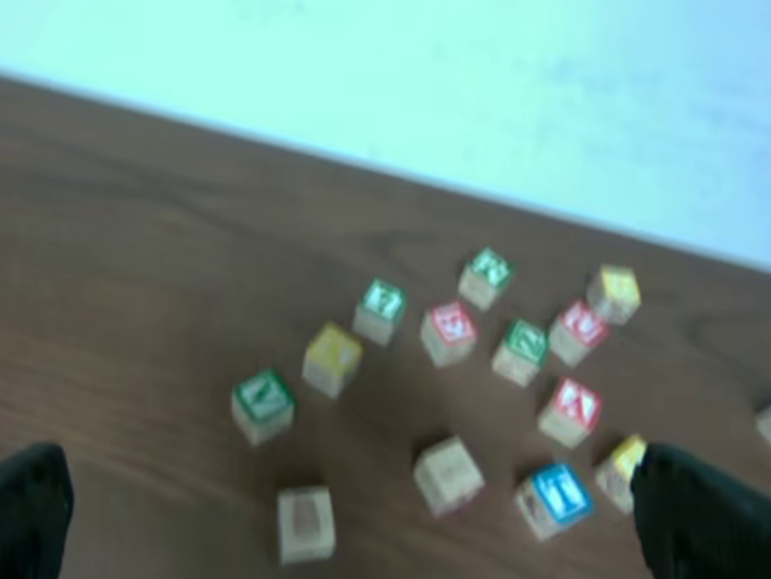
I'm aiming for the pineapple-picture cube at (382, 304): left or right from here?
Right.
Distance from the jaw tips to the pineapple-picture cube at (382, 304) along the approach axis? Measure in m. Round it.
0.32 m.
